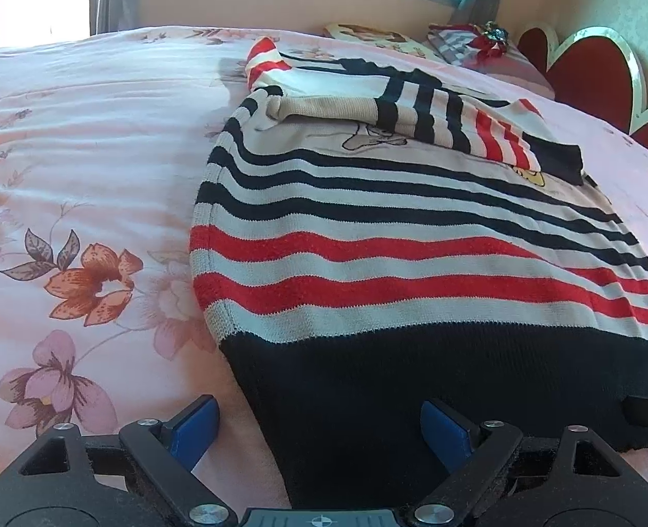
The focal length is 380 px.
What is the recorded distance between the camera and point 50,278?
0.17 metres

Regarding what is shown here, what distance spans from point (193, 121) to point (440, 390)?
30.3 centimetres

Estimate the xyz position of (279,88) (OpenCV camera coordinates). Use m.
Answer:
(-0.039, -0.156, 0.315)

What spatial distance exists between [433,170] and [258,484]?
0.905 ft

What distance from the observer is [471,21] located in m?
1.74

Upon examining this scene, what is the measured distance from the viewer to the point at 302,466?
0.429 feet

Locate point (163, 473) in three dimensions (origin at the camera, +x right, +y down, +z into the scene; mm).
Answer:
(-35, 44, 68)

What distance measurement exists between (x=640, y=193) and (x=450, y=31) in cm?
154.1

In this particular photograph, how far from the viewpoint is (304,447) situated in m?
0.14

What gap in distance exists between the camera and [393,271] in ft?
0.70

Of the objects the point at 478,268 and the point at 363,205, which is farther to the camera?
the point at 363,205

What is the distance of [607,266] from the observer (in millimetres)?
280

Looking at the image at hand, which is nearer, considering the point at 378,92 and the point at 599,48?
the point at 378,92

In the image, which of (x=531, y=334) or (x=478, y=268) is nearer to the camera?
(x=531, y=334)

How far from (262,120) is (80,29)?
2.76m

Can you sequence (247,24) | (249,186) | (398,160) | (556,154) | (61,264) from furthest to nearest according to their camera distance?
(247,24), (556,154), (398,160), (249,186), (61,264)

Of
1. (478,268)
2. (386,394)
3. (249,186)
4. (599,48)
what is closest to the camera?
(386,394)

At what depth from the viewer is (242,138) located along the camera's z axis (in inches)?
10.83

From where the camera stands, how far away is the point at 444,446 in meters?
0.12

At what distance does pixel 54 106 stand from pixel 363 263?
39.0 cm

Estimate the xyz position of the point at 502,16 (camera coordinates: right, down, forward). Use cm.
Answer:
(103.9, -150.2, 175.0)

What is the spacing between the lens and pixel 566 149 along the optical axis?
39.4 cm

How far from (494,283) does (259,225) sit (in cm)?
14.7
